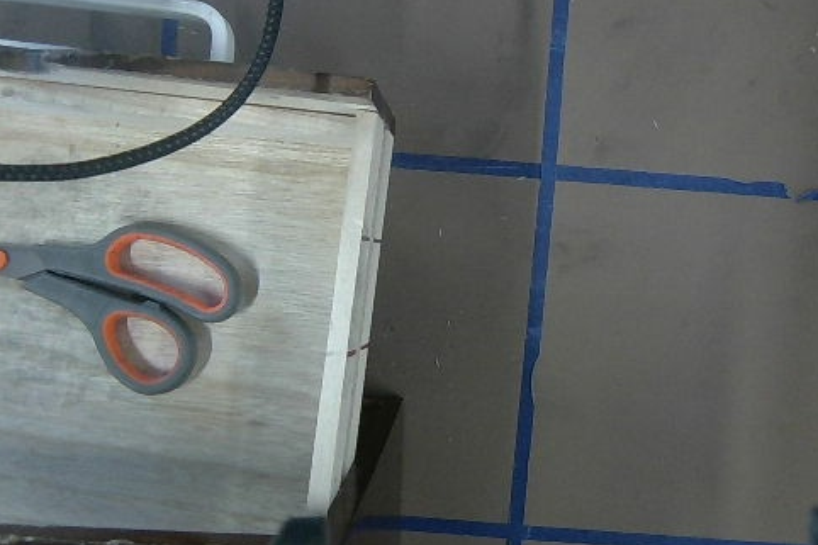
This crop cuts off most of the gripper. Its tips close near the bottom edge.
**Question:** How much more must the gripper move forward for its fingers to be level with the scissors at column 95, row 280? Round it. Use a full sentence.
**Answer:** The forward offset of the scissors at column 95, row 280 from the gripper's fingertips along the gripper's pointing direction is 22 cm.

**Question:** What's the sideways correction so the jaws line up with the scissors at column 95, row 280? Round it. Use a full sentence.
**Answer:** The side offset from the fingertips to the scissors at column 95, row 280 works out to 21 cm left.

